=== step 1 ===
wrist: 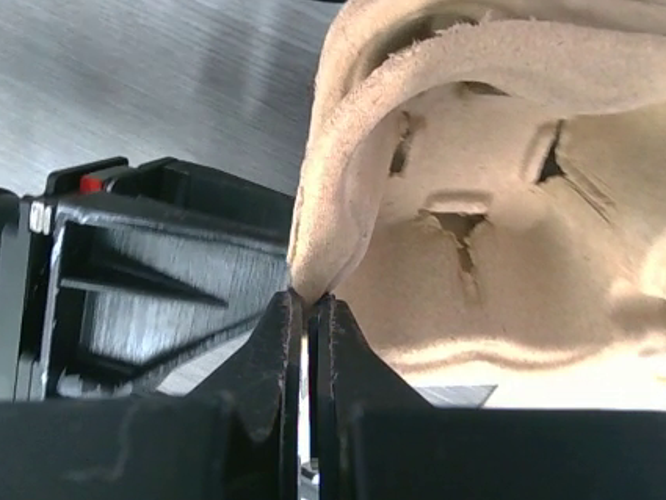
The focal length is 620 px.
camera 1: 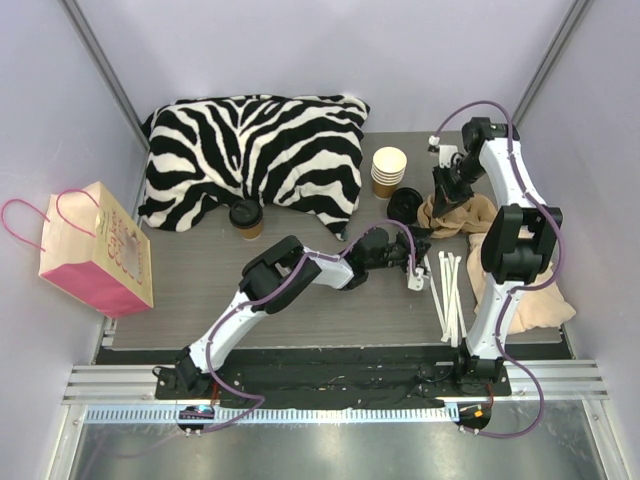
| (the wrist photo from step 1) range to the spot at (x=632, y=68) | 105mm |
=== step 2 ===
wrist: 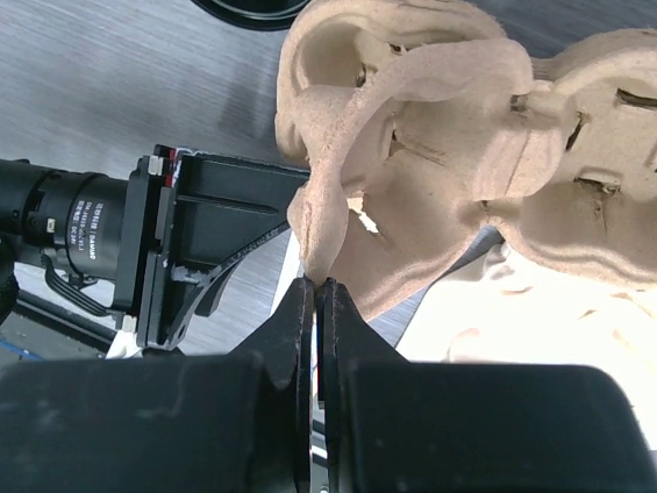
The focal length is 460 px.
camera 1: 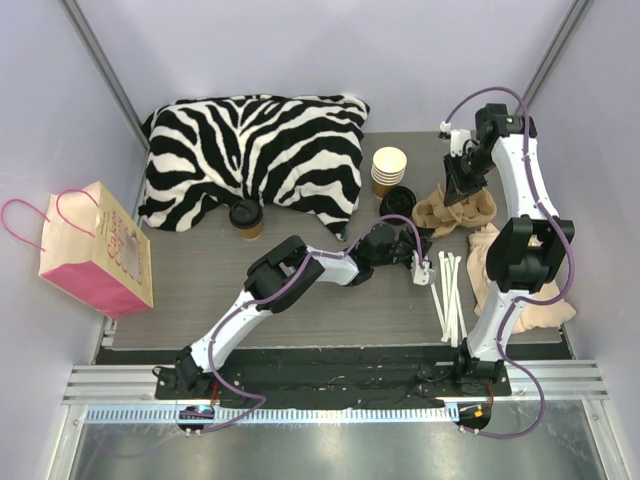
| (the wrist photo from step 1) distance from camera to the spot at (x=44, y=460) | 33mm |
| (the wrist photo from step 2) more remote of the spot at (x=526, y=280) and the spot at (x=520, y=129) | The spot at (x=526, y=280) |
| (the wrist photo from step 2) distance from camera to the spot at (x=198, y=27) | 272mm |
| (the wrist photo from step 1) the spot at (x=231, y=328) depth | 191mm |
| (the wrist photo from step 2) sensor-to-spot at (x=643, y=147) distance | 197mm |
